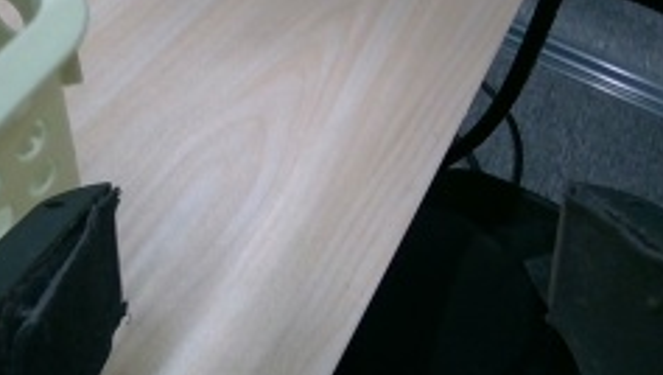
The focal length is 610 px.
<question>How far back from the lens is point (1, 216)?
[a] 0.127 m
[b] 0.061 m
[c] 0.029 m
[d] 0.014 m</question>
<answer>a</answer>
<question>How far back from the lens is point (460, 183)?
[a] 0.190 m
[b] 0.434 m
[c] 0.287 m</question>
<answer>b</answer>
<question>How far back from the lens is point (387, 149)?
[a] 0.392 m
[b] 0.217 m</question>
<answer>b</answer>
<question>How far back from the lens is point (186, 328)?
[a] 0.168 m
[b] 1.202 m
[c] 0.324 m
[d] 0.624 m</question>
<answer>a</answer>
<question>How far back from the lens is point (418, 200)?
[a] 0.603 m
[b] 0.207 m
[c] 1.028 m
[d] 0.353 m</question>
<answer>b</answer>
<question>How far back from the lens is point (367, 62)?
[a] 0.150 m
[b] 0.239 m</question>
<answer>b</answer>
